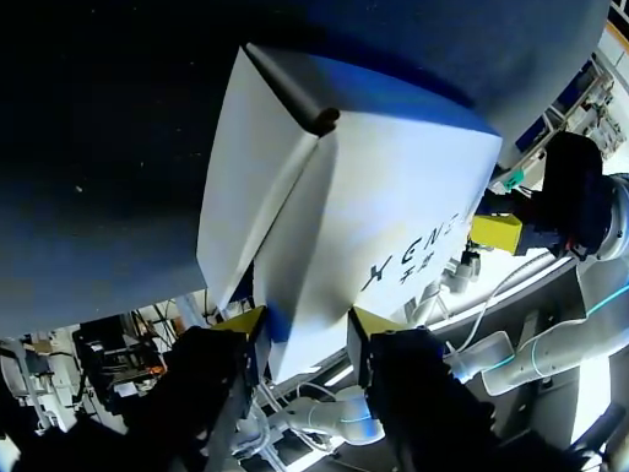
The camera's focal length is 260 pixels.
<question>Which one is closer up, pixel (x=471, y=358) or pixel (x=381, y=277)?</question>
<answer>pixel (x=381, y=277)</answer>
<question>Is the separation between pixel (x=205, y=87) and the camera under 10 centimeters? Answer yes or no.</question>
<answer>Yes.</answer>
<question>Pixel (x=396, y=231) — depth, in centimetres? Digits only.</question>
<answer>11.0</answer>
